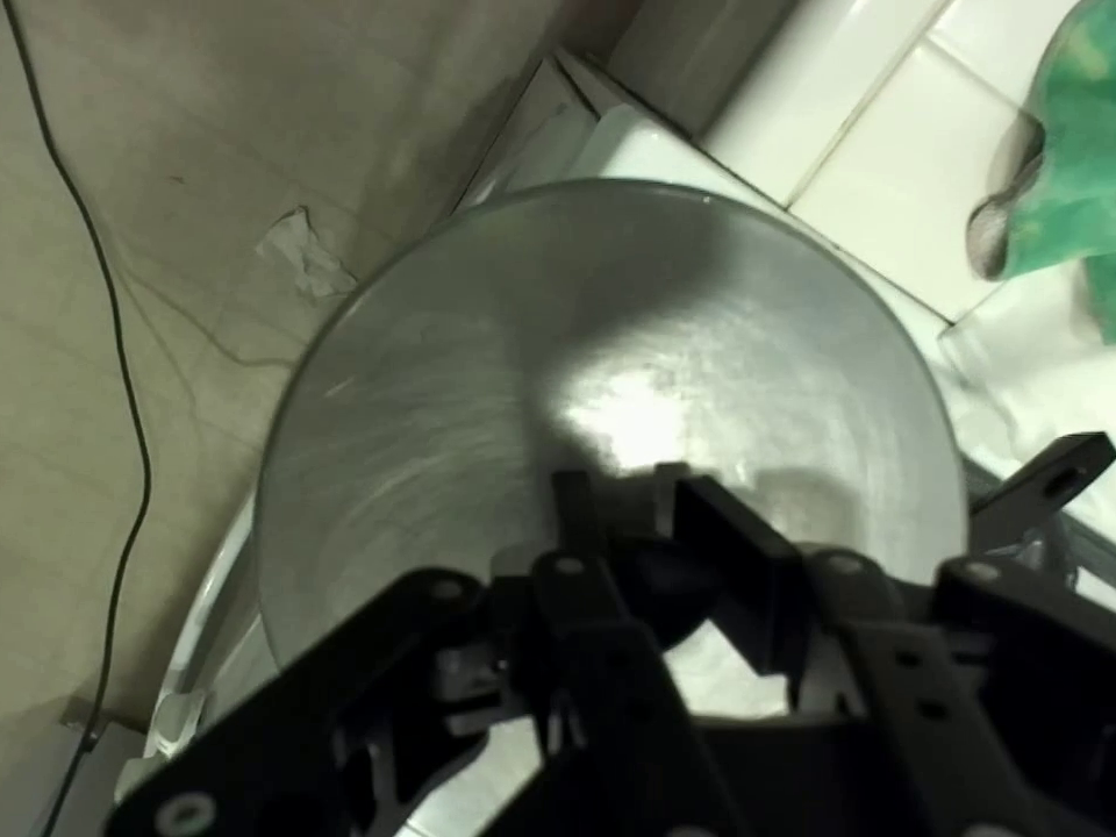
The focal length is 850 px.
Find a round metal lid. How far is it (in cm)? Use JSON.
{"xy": [612, 329], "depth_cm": 17.0}
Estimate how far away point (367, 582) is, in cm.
17.1
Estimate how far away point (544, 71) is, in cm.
110.8
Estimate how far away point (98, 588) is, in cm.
172.9
